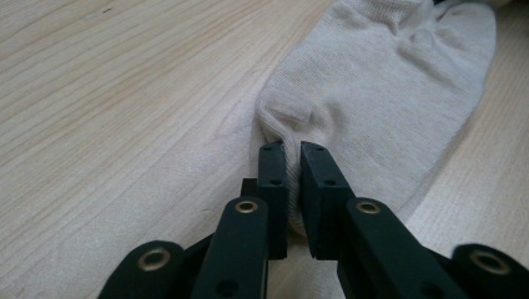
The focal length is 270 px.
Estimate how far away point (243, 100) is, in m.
0.134
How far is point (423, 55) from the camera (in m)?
0.141
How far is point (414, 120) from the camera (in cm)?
11.3
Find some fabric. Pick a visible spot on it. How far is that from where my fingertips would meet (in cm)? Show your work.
Where the fingertips would meet: pixel (287, 167), depth ≈ 11.4 cm
Fabric: pixel (372, 92), depth ≈ 12.2 cm
Ahead = object depth - fingertip depth = 12.2 - 11.4 = 0.8 cm
Right of the fingertips ≈ 3.9 cm
Down from the fingertips ≈ -3.3 cm
Distance = √(ahead² + right² + down²) = √(0.8² + 3.9² + (-3.3)²) = 5.2 cm
